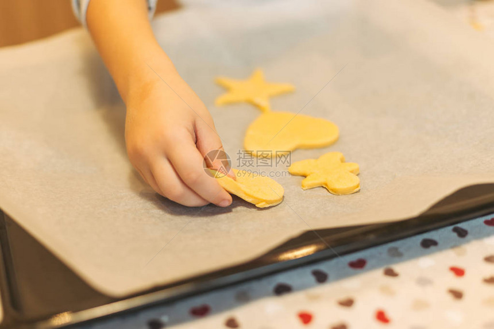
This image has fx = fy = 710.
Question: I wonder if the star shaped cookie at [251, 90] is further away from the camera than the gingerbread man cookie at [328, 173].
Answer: yes

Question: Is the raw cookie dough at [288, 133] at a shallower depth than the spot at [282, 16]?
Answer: yes

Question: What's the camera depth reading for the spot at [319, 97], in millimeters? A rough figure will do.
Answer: Roughly 557mm from the viewpoint.

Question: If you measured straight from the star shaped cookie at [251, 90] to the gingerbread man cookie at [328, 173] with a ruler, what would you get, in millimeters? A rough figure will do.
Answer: Looks like 148mm.

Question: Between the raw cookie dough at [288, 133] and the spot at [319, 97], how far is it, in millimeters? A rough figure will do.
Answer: Around 70mm, point to point.

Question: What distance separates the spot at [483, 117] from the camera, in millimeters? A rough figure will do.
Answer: About 486mm.

